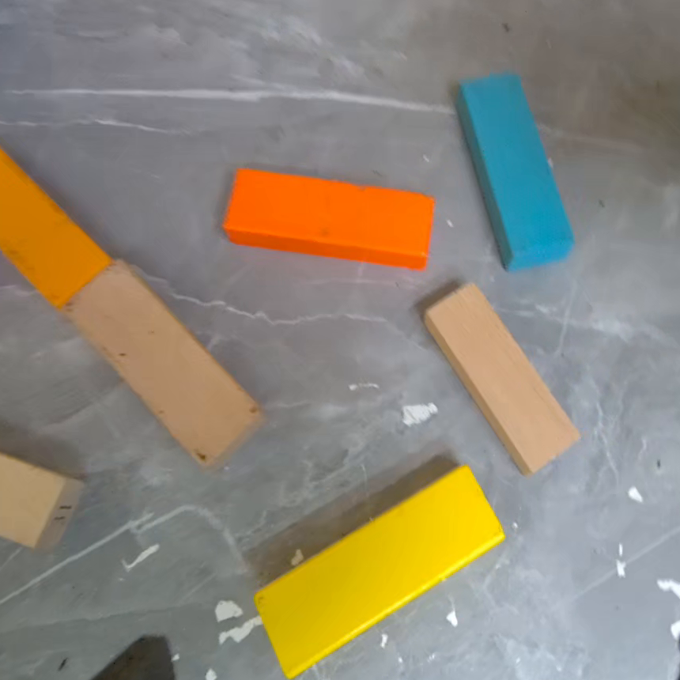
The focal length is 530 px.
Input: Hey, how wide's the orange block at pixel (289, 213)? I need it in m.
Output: 0.032 m
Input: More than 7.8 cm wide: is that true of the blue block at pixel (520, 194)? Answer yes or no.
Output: no
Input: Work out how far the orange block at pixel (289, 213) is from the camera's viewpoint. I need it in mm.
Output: 230 mm
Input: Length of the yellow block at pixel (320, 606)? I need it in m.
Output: 0.090 m
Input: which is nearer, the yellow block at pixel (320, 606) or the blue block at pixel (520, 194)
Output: the yellow block
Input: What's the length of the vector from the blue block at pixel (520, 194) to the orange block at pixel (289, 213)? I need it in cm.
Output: 10.2 cm
